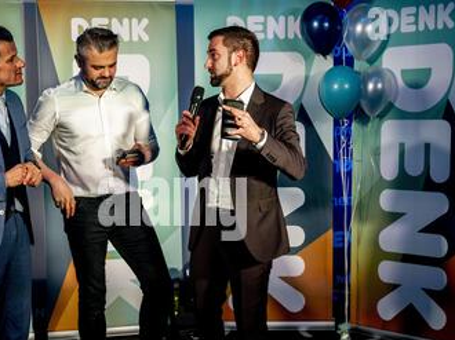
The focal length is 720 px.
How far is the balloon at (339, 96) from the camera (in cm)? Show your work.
Endpoints: (338, 65), (338, 120)
Actual size: about 32.1 cm
Size in the image = 120 - 65 = 55 px
Distance = focal length * actual size / size in the image = 720 * 32.1 / 55 = 420.2 cm
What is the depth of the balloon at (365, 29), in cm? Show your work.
Endpoints: (352, 6), (368, 60)
Actual size: about 33.1 cm
Size in the image = sqrt((368 - 352)^2 + (60 - 6)^2) = 56 px
Distance = focal length * actual size / size in the image = 720 * 33.1 / 56 = 425.6 cm
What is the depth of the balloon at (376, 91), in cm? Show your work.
Endpoints: (377, 66), (376, 116)
Actual size: about 30.0 cm
Size in the image = sqrt((377 - 376)^2 + (116 - 66)^2) = 50 px
Distance = focal length * actual size / size in the image = 720 * 30.0 / 50 = 432.0 cm
